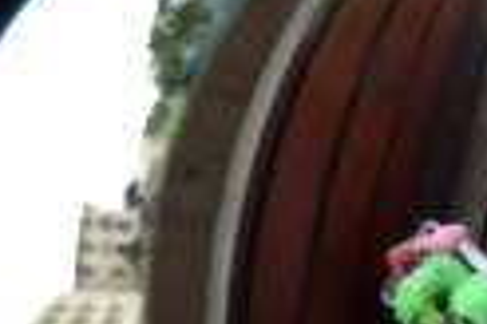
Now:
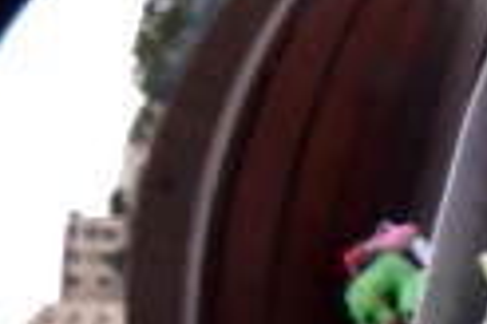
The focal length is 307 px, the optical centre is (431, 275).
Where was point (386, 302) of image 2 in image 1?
[433, 304]
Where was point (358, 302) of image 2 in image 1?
[405, 303]
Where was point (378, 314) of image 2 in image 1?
[424, 316]
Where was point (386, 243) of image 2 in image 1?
[433, 243]
